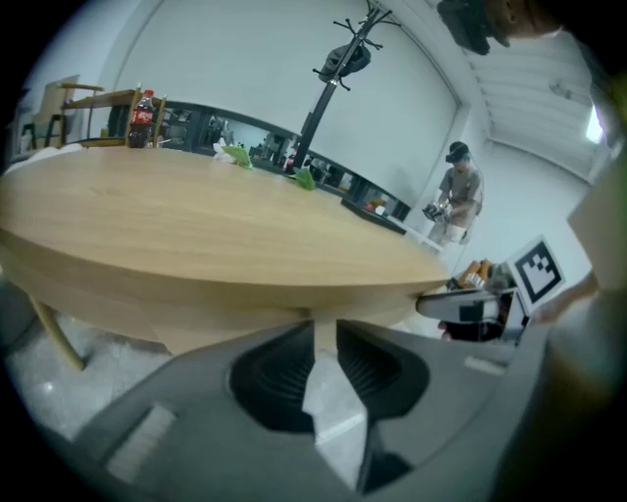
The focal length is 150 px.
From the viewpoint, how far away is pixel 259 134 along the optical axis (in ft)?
3.251

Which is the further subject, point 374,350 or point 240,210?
point 240,210

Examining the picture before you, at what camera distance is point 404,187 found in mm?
1624

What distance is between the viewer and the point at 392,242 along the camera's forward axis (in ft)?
0.664

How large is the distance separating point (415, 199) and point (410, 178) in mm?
349

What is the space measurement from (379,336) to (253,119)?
4.368 ft

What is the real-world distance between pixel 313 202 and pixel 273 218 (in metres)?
0.129

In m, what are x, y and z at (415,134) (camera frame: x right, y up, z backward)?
(1.076, 1.267, -1.271)

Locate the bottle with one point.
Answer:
(143,103)

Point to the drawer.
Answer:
(397, 317)

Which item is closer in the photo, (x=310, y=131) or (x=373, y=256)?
(x=373, y=256)

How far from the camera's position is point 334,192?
1.474 metres

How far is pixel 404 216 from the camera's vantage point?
6.525 ft

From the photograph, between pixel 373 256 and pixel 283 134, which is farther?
pixel 283 134

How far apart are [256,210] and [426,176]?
7.676 feet

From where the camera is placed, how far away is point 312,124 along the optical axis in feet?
1.890

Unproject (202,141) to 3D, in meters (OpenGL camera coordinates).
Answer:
(-0.966, 0.847, -0.852)

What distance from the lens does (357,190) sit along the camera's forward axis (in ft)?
5.064

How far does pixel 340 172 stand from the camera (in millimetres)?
1385
